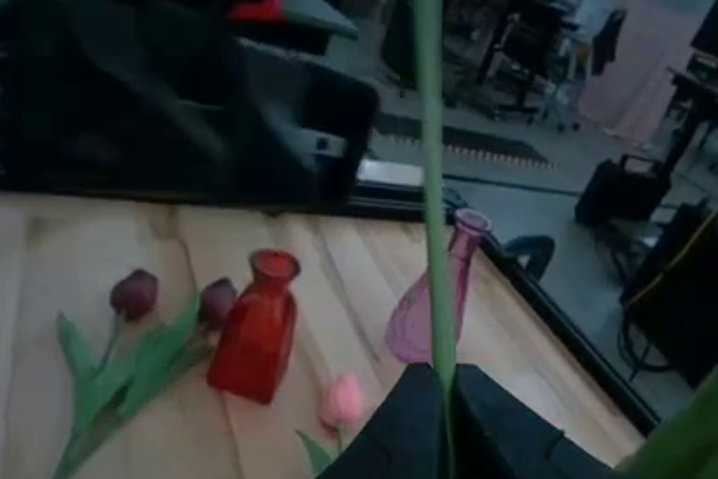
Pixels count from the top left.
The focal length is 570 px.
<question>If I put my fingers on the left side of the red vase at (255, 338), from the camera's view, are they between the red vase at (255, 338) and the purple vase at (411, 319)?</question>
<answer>no</answer>
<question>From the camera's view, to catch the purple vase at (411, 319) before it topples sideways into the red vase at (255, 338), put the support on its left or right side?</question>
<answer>left</answer>
